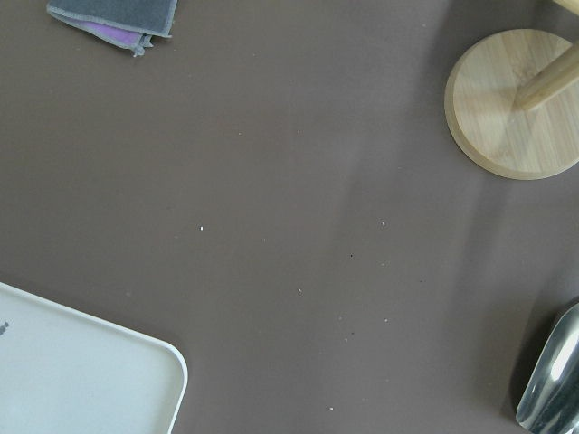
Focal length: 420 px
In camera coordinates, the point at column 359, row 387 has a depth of 38.8 centimetres.
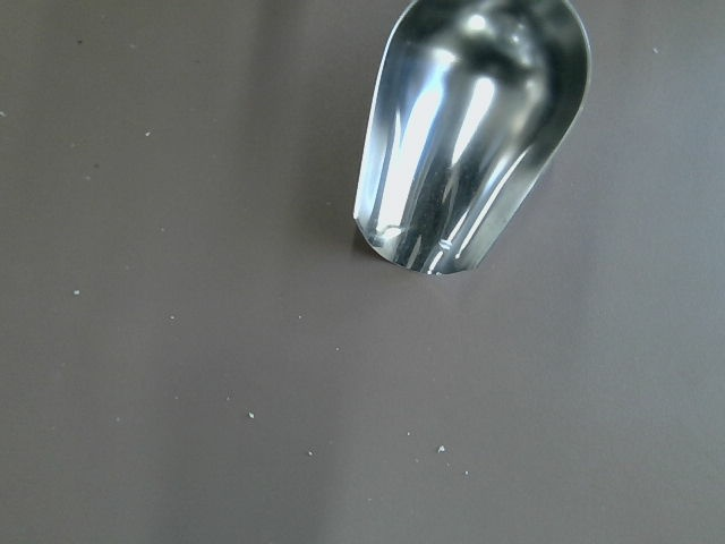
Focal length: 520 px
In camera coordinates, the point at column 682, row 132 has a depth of 28.3 centimetres.
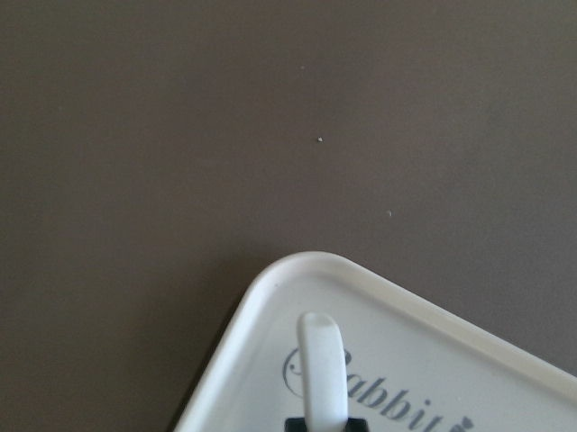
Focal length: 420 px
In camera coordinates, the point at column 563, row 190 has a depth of 22.1 centimetres.
